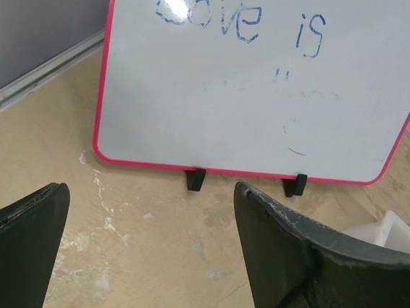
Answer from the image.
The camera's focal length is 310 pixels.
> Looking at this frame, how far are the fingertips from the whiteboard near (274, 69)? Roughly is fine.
Approx. 0.27 m
